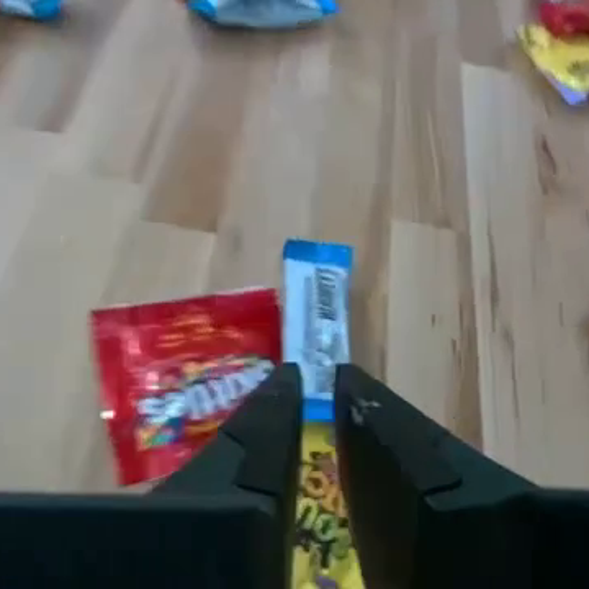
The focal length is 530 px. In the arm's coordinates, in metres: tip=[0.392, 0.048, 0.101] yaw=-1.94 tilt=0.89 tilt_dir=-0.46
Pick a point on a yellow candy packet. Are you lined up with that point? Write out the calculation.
Yellow candy packet: pixel (319, 562)
Spot straight below the gripper: (270, 498)
Error right in the image ≈ 0.018 m
Error up in the image ≈ -0.023 m
Image right, in the arm's axes = (cos(yaw), sin(yaw)) = (cos(-1.94), sin(-1.94)) = (-0.361, -0.933)
Image up, in the arm's axes = (-sin(yaw), cos(yaw)) = (0.933, -0.361)
Move = error right × image right + error up × image up = 0.018 × (-0.361, -0.933) + (-0.023) × (0.933, -0.361) = (-0.028, -0.008) m
Goal = tip + move = (0.392, 0.048) + (-0.028, -0.008) = (0.364, 0.040) m
Length of the move = √((-0.028)² + (-0.008)²) = 0.029 m
Lined up (within 0.02 m)? 0.029 ≥ 0.02, so no
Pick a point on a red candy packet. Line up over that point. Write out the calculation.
Red candy packet: pixel (188, 350)
Spot straight below the gripper: (270, 498)
Error right in the image ≈ -0.035 m
Error up in the image ≈ 0.057 m
Image right, in the arm's axes = (cos(yaw), sin(yaw)) = (cos(-1.94), sin(-1.94)) = (-0.361, -0.933)
Image up, in the arm's axes = (-sin(yaw), cos(yaw)) = (0.933, -0.361)
Move = error right × image right + error up × image up = -0.035 × (-0.361, -0.933) + 0.057 × (0.933, -0.361) = (0.066, 0.012) m
Goal = tip + move = (0.392, 0.048) + (0.066, 0.012) = (0.458, 0.060) m
Length of the move = √(0.066² + 0.012²) = 0.067 m
Lined up to begin with (within 0.02 m)? 0.067 ≥ 0.02, so no
